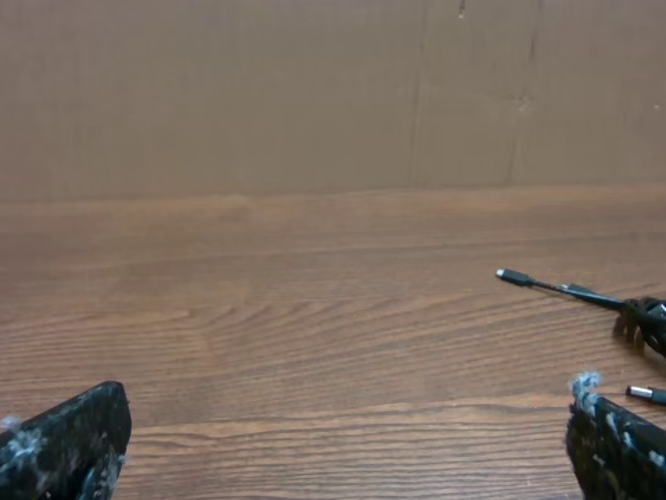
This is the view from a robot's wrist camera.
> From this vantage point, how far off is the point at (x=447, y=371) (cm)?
33
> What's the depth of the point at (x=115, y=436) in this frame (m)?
0.09
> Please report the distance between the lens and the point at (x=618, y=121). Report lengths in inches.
24
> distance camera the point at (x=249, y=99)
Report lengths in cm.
55
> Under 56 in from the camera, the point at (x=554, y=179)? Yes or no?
yes
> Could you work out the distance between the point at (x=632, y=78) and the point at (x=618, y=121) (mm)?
57
